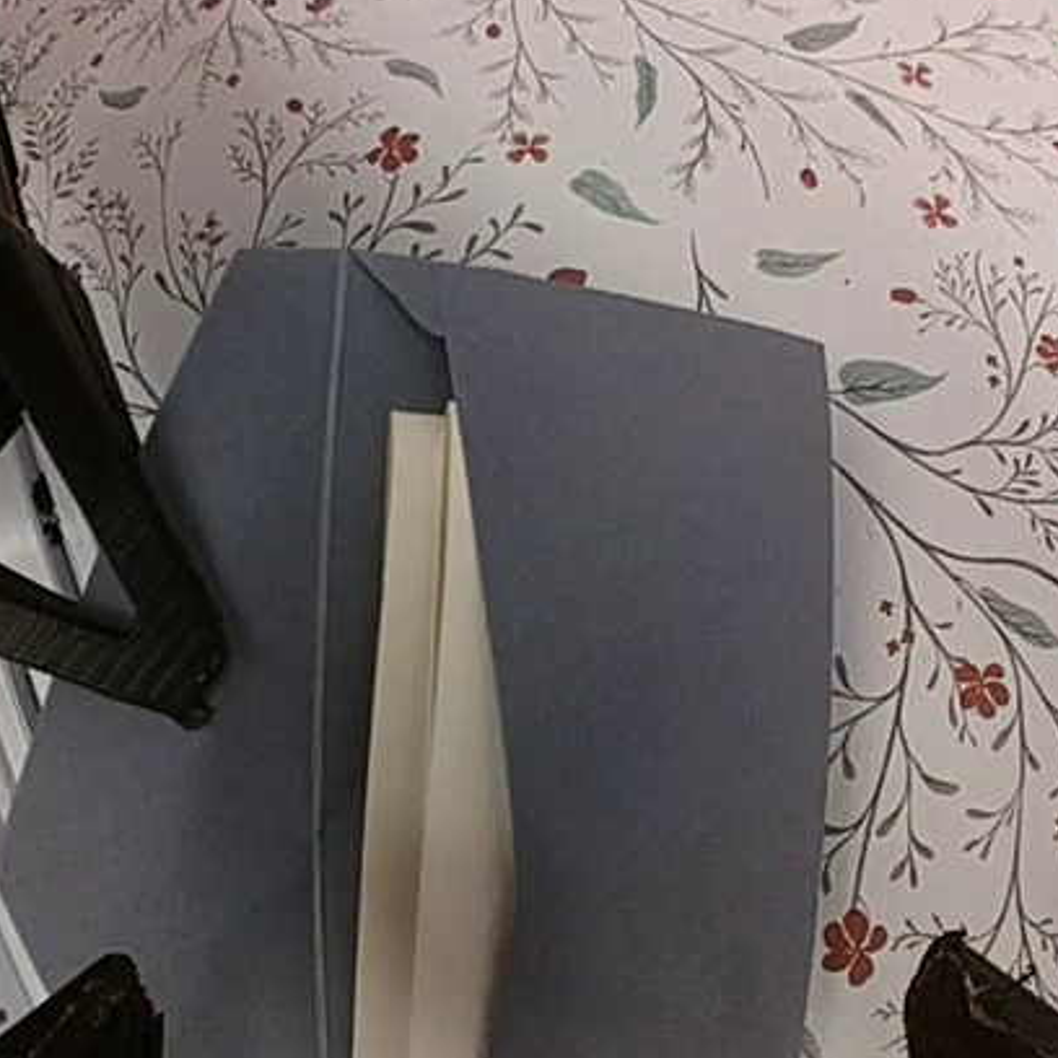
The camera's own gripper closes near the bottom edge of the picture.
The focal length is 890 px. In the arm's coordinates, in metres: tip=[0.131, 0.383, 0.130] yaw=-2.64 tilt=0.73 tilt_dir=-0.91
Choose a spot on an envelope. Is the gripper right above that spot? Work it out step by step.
Envelope: at (670, 589)
Spot straight below the gripper: (572, 938)
Error right in the picture ≈ 0.020 m
Error up in the picture ≈ 0.060 m
Picture right, in the arm's axes = (cos(yaw), sin(yaw)) = (cos(-2.64), sin(-2.64)) = (-0.877, -0.481)
Picture up, in the arm's axes = (-sin(yaw), cos(yaw)) = (0.481, -0.877)
Move = error right × picture right + error up × picture up = 0.020 × (-0.877, -0.481) + 0.060 × (0.481, -0.877) = (0.011, -0.062) m
Goal = tip + move = (0.131, 0.383) + (0.011, -0.062) = (0.142, 0.321) m
Distance to move = √(0.011² + (-0.062)²) = 0.063 m
Lined up (within 0.02 m)? 0.063 ≥ 0.02, so no
